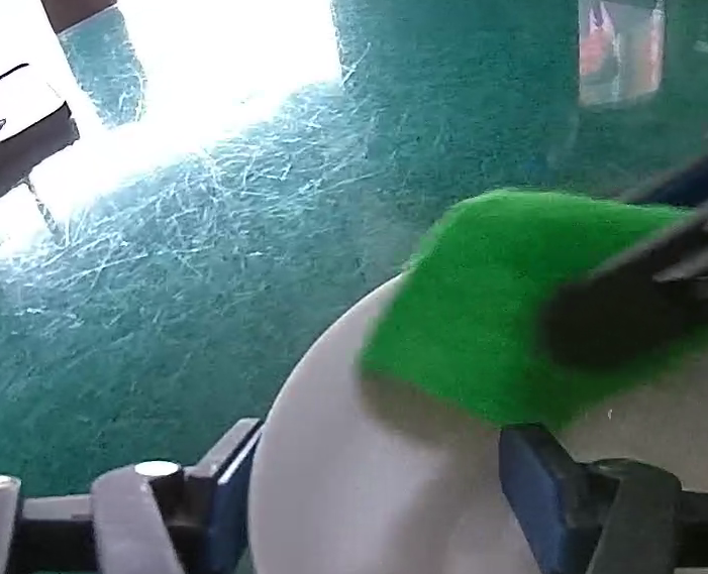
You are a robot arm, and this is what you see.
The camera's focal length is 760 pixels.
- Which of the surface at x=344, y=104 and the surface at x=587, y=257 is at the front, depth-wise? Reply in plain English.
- I'd say the surface at x=587, y=257.
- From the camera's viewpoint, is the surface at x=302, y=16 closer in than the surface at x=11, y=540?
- No.
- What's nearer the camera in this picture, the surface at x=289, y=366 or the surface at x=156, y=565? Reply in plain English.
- The surface at x=156, y=565, by the look of it.
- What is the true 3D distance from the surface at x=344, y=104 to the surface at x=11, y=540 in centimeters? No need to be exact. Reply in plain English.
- Just about 28 cm.
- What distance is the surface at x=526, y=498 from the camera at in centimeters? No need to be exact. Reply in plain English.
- About 11 cm from the camera.
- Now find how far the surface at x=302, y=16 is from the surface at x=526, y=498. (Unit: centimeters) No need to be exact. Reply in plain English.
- Best guess: 37 cm.
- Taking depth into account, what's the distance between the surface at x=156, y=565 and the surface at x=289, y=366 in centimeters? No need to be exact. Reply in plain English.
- ~15 cm
